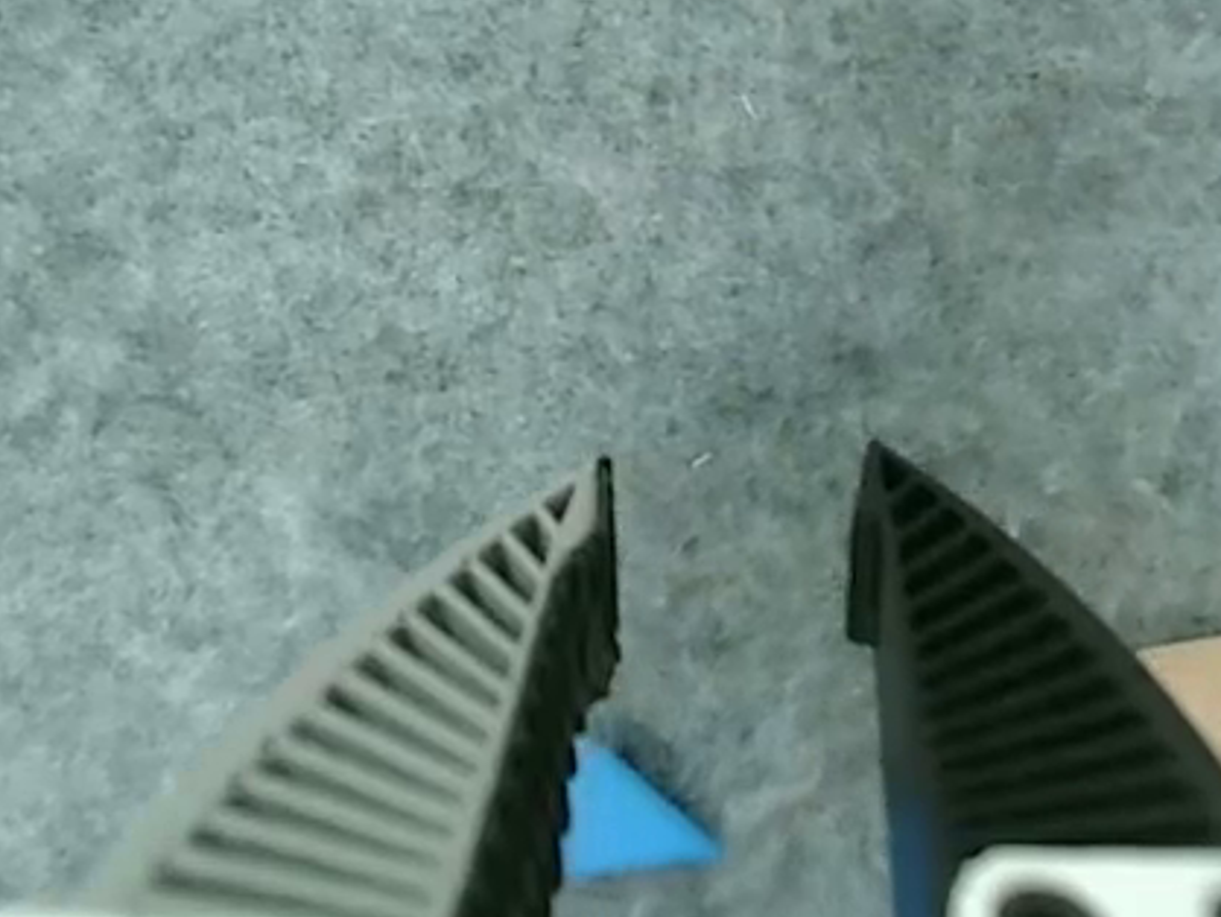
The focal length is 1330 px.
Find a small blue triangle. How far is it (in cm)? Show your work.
Location: (623, 819)
Edge pixels: (629, 760), (643, 871)
Size in the image = sqrt((643 - 629)^2 + (871 - 760)^2) = 112 px
Physical size: about 1.3 cm
Depth = focal length * physical size / size in the image = 1330 * 1.3 / 112 = 15.4 cm
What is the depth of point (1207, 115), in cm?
20.9
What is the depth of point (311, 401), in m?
0.178
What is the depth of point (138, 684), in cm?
16.8
